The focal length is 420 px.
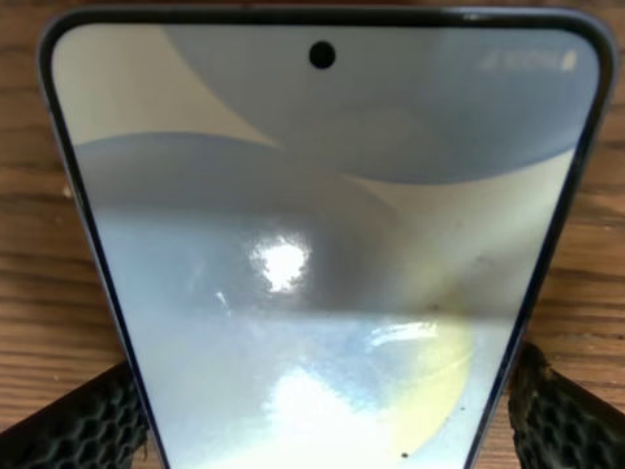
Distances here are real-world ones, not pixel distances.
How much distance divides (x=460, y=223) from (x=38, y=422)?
0.244 ft

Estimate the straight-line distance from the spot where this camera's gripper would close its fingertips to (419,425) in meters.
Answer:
0.03

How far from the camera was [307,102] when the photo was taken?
0.203 feet

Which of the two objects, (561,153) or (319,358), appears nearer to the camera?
(561,153)

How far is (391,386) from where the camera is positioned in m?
0.09

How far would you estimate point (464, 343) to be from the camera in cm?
8.5

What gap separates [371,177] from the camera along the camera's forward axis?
67 millimetres

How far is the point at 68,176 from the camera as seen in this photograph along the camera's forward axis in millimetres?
71

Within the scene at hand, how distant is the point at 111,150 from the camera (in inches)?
2.61

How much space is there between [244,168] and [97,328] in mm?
53

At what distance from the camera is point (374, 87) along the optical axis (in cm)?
6.1

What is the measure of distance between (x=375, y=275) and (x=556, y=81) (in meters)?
0.04

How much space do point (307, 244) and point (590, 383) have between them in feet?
0.25

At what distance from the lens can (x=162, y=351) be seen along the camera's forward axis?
8.8cm

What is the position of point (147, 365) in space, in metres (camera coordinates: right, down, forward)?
(-0.035, 0.028, 0.090)

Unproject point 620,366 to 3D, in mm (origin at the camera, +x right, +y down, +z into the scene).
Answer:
(69, 30, 93)

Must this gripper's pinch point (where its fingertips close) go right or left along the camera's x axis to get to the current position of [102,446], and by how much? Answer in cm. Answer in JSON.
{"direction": "left", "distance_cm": 4.0}

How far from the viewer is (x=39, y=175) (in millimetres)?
72

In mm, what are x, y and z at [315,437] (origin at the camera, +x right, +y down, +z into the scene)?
(1, 48, 100)

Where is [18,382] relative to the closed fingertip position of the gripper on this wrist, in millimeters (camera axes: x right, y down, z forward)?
(-70, 1, 6)

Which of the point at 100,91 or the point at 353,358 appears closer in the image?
the point at 100,91

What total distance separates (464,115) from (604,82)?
2.1cm

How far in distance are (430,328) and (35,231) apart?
77 mm

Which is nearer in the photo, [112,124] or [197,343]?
[112,124]
